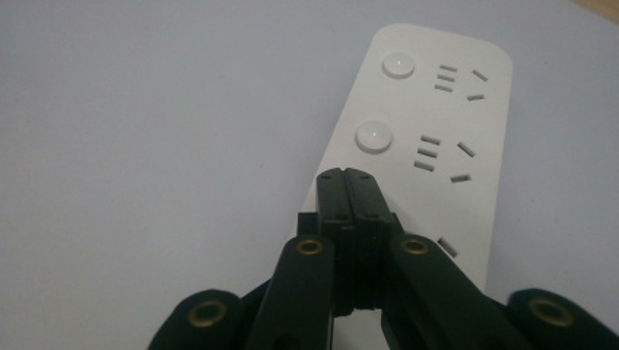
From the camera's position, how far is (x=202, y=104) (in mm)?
182

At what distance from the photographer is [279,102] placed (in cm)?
18.1

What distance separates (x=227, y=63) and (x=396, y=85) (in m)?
0.109

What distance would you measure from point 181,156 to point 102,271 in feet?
0.209

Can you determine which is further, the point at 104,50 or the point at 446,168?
the point at 104,50

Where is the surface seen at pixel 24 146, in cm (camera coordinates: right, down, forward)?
(-15.4, -1.5, 17.1)

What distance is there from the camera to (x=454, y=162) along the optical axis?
124 millimetres

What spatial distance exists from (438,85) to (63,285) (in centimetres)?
18.7

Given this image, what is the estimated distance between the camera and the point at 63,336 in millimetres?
128

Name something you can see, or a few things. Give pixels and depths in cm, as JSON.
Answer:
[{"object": "strip", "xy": [467, 124], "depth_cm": 13.3}]

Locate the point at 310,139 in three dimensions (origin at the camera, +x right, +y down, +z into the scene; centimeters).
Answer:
(0.1, -1.9, 16.9)

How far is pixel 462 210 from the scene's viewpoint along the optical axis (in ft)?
0.378

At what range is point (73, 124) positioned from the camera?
0.177 metres

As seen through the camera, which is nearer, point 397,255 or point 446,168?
point 397,255

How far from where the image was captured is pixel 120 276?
0.453ft

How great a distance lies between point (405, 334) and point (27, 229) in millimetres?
175

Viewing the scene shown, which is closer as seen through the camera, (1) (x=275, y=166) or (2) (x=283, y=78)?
(1) (x=275, y=166)

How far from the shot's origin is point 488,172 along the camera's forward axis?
12.2 cm
